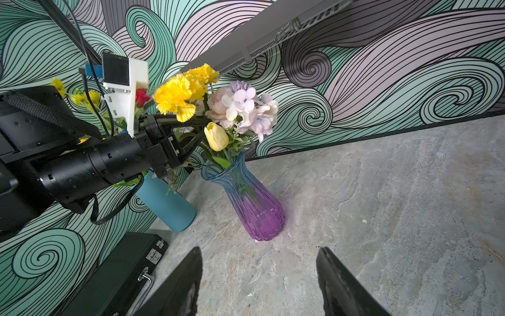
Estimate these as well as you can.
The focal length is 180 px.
- the yellow tulip at pixel <216, 135> left/right of gripper: Left.
- remaining stroke from the jaw tips to the yellow tulip at pixel <216, 135>: 191 mm.
